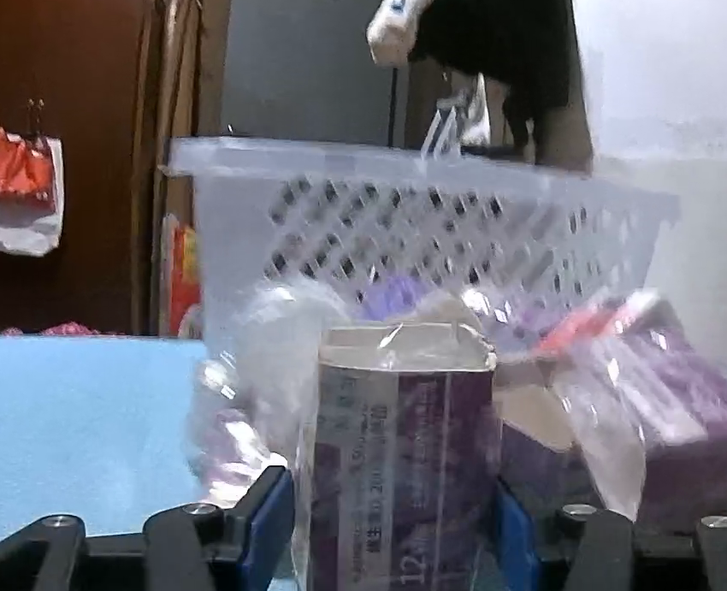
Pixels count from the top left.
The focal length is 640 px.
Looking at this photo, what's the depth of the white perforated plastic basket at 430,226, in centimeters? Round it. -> 30 centimetres
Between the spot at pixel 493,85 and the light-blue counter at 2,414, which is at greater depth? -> the spot at pixel 493,85
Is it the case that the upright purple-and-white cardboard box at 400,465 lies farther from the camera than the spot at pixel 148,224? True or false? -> false
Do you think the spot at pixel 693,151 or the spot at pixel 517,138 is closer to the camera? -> the spot at pixel 693,151
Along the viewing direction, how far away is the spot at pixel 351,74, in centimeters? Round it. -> 274 centimetres
